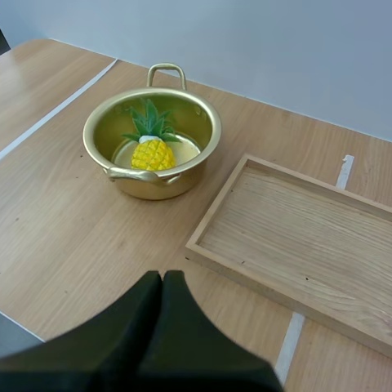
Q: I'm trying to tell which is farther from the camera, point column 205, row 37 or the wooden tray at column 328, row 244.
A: point column 205, row 37
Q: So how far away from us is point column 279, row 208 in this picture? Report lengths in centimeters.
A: about 38 cm
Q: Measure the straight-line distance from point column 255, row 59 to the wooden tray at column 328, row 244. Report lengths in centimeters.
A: about 30 cm
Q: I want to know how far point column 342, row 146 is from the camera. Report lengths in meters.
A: about 0.46 m
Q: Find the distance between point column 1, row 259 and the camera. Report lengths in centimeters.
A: about 35 cm
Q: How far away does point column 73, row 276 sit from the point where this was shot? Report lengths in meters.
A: about 0.34 m
